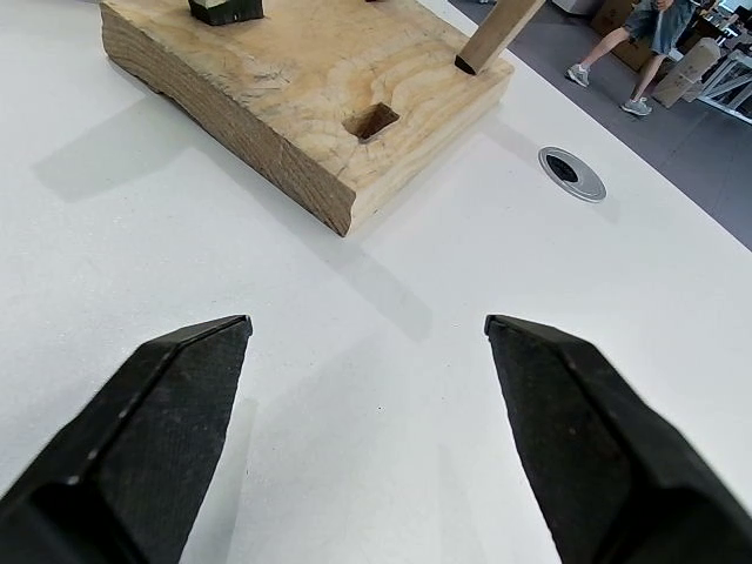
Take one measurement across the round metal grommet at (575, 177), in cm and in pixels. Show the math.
Physical span: about 5.9 cm
Opposite edges: (540, 149), (603, 199)
Span in the image = sqrt((603 - 540)^2 + (199 - 149)^2) = 80 px
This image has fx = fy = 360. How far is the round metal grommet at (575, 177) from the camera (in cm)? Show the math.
Depth = focal length * physical span / span in the image = 360 * 5.9 / 80 = 26.6 cm
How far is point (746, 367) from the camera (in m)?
0.214
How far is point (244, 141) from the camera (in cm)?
16.1
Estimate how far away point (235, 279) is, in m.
0.138
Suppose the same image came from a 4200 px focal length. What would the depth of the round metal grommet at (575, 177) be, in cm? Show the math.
Depth = focal length * physical span / span in the image = 4200 * 5.9 / 80 = 309.8 cm
